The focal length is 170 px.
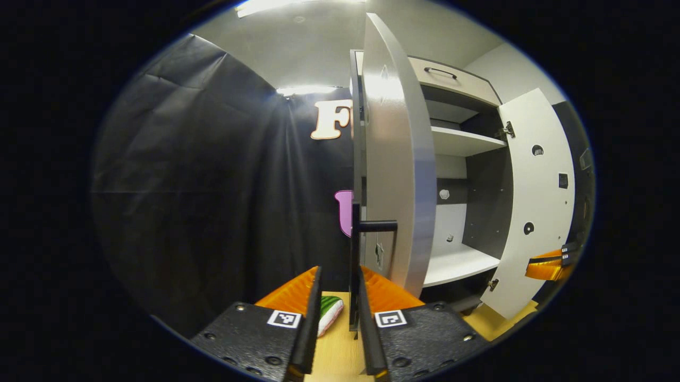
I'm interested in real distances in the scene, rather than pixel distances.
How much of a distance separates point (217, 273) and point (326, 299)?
415mm

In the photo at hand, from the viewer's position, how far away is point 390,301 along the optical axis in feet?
0.269

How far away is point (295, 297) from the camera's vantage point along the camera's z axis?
0.083 meters

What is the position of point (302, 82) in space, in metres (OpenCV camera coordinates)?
(-0.266, -0.904, 0.950)

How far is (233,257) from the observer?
0.516 meters

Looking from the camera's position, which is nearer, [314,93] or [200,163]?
[200,163]

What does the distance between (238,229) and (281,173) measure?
42.1 cm

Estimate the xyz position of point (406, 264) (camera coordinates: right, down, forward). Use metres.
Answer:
(0.051, 0.061, 0.111)

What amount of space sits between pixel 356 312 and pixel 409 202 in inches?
4.35

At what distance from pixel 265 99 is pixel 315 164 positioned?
0.507 metres

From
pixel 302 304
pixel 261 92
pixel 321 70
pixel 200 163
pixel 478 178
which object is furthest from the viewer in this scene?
pixel 321 70

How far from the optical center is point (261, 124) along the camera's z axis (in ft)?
2.241

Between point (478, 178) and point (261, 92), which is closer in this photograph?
point (478, 178)

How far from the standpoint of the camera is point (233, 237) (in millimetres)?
532

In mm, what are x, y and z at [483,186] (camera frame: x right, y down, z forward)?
(544, -31, 474)

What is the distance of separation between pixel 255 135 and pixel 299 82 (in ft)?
2.240

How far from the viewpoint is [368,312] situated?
0.069 m

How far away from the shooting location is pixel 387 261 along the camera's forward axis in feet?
0.535

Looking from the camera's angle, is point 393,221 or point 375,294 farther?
point 393,221

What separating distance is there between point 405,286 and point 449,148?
1.799 feet

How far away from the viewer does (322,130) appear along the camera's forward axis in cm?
94.6

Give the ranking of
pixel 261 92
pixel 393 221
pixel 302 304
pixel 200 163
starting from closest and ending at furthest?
pixel 302 304, pixel 393 221, pixel 200 163, pixel 261 92

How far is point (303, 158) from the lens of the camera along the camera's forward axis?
3.126 feet
